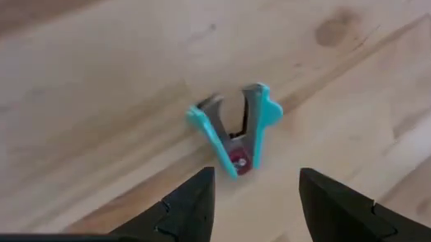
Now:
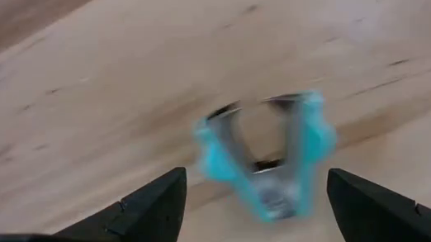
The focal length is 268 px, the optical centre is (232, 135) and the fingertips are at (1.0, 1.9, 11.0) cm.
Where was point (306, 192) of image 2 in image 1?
[260, 153]
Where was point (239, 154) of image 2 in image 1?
[219, 128]
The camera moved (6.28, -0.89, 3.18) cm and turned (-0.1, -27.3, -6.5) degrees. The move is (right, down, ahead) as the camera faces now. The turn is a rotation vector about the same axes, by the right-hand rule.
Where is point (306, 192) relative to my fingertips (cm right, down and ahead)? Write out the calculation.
Match in image 1: (260, 153)
Lens distortion: small
Without the rotation = (260, 153) rotated by (0.1, 27.3, 6.5) degrees = (405, 168)
Disparity in x = 405 - 306 = 99 px
Pixels from centre = 405 - 232 = 173 px
Depth = (focal length * move right - pixels from centre * move ahead) / disparity = (268 * 6.28 - 173 * 3.18) / 99 = (1683.04 - 550.14) / 99 = 1132.9 / 99 = 11.4 cm
Right of the camera = (x - centre x) * depth / focal length = (306 - 232) * 11.4 / 268 = 3.1 cm
Down from the camera = (y - centre y) * depth / focal length = (192 - 135) * 11.4 / 268 = 2.4 cm
From the fingertips = (right, down, depth) - fingertips = (3.1, 2.4, 11.4) - (1.0, 1.9, 11.0) = (2.1, 0.5, 0.4) cm
Is that point where the fingertips would close? maybe
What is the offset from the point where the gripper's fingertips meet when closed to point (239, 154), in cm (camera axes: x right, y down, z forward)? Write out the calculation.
Match in image 1: (219, 128)
Lens distortion: small
Without the rotation = (219, 128) rotated by (0.1, 27.3, 6.5) degrees = (355, 133)
Disparity in x = 355 - 239 = 116 px
Pixels from centre = 355 - 232 = 123 px
Depth = (focal length * move right - pixels from centre * move ahead) / disparity = (268 * 6.28 - 123 * 3.18) / 116 = (1683.04 - 391.14) / 116 = 1291.9 / 116 = 11.1 cm
Right of the camera = (x - centre x) * depth / focal length = (239 - 232) * 11.1 / 268 = 0.3 cm
Down from the camera = (y - centre y) * depth / focal length = (154 - 135) * 11.1 / 268 = 0.8 cm
From the fingertips = (right, down, depth) - fingertips = (0.3, 0.8, 11.1) - (1.0, 1.9, 11.0) = (-0.7, -1.1, 0.1) cm
Is that point where the fingertips would close? maybe
